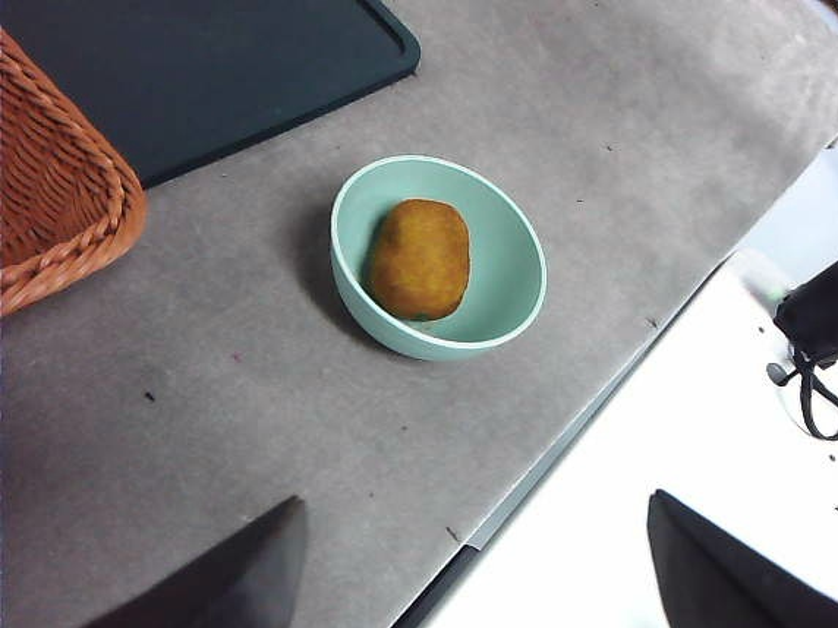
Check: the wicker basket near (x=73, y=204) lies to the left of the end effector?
yes
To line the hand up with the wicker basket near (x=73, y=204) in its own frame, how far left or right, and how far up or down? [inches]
left: 7.0 / up: 1.2
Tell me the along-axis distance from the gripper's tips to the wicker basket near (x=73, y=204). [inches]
7.4
